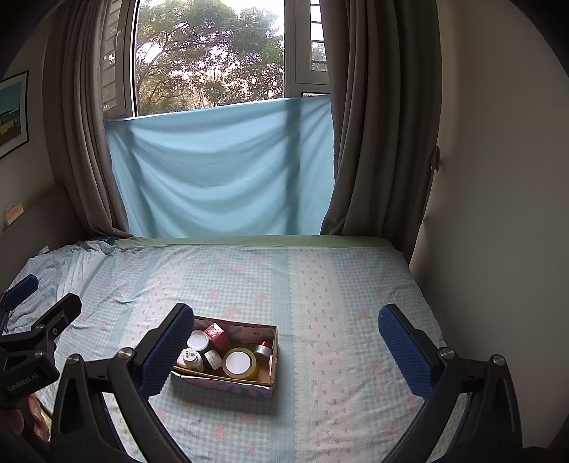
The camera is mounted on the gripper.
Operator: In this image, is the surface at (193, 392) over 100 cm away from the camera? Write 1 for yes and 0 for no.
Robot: 0
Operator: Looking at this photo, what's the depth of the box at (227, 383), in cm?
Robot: 43.5 cm
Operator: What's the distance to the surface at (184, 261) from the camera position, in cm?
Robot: 88.4 cm
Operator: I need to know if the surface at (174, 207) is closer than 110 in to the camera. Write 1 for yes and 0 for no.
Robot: 1
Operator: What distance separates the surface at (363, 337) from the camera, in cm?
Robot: 60.1 cm
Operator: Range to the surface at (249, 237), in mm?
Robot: 1025 mm
